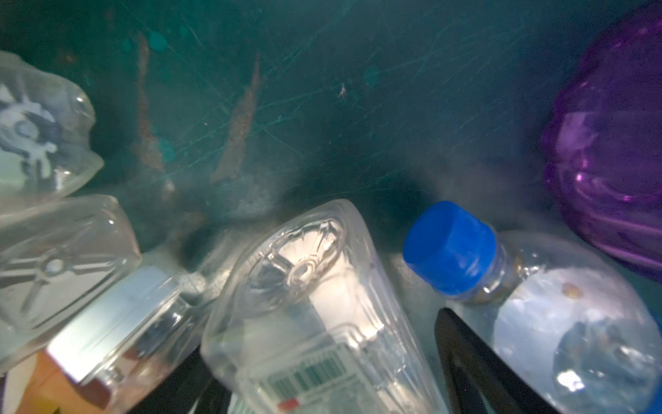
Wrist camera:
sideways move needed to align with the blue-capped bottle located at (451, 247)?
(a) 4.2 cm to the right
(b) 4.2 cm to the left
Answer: (a) 4.2 cm to the right
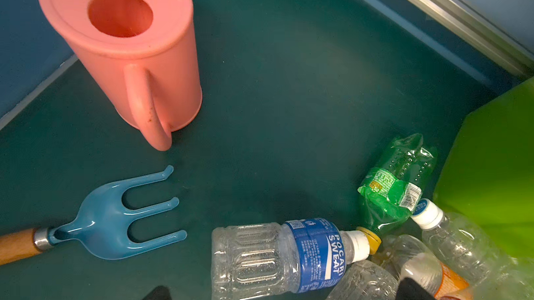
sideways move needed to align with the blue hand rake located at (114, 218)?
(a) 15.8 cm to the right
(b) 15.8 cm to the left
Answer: (b) 15.8 cm to the left
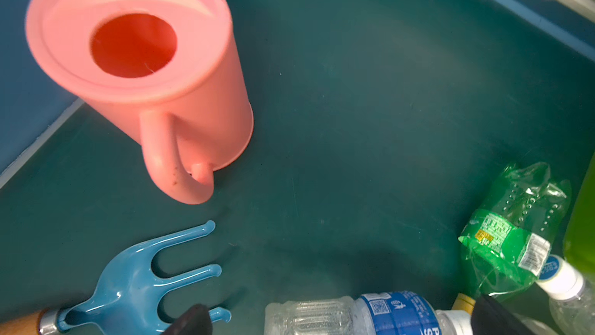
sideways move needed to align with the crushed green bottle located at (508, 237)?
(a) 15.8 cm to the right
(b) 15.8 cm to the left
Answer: (a) 15.8 cm to the right
